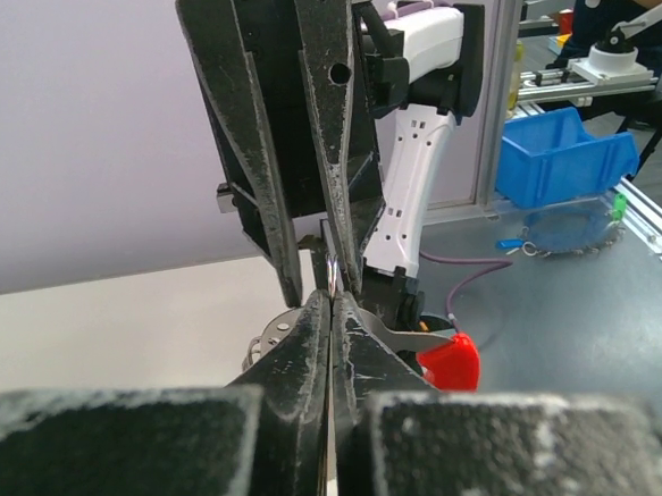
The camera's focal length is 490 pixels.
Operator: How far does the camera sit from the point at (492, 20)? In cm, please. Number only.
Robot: 71.1
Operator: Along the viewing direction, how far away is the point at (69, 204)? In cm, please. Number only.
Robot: 80.1
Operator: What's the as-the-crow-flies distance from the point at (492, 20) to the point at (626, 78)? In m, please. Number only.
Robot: 0.736
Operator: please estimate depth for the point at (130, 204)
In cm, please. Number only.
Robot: 81.8
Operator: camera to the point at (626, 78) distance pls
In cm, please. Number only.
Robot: 122.4
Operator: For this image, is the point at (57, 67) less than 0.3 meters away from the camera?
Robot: no
